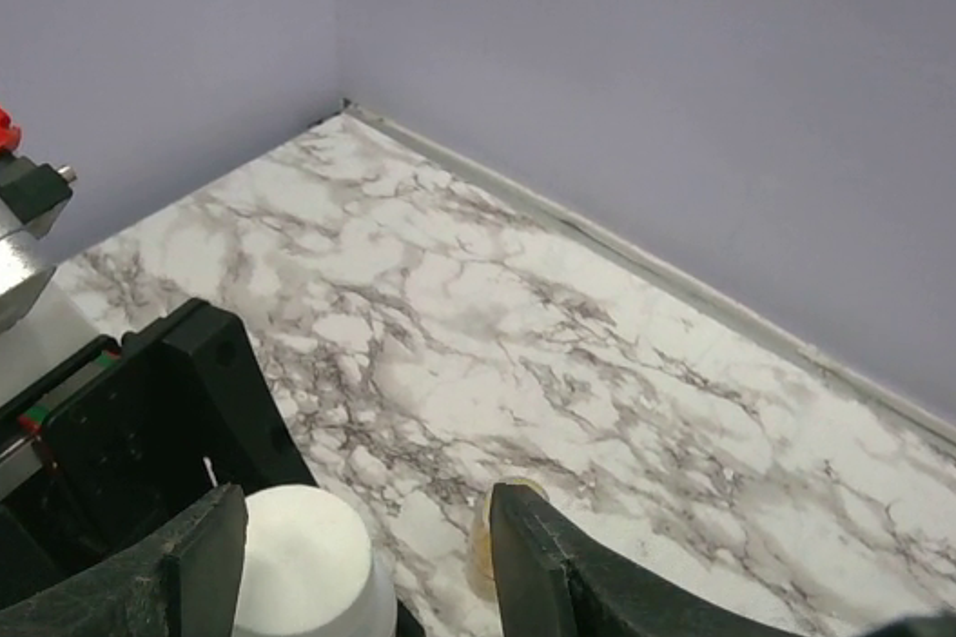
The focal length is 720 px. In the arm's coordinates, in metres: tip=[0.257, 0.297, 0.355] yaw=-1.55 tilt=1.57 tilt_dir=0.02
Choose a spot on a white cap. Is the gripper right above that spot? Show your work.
White cap: pixel (307, 550)
Where the gripper would land: (369, 546)
Offset right in the image ≈ -0.014 m
Offset up in the image ≈ -0.002 m
Image right, in the arm's axes = (cos(yaw), sin(yaw)) = (cos(-1.55), sin(-1.55)) = (0.021, -1.000)
Image up, in the arm's axes = (-sin(yaw), cos(yaw)) = (1.000, 0.021)
Move = offset right · image right + offset up · image up = -0.014 · (0.021, -1.000) + (-0.002) · (1.000, 0.021) = (-0.002, 0.014) m
Target = tip + move = (0.257, 0.297) + (-0.002, 0.014) = (0.255, 0.311) m
Length of the move = √((-0.002)² + 0.014²) = 0.014 m
Lined up (within 0.02 m)? 0.014 < 0.02, so yes
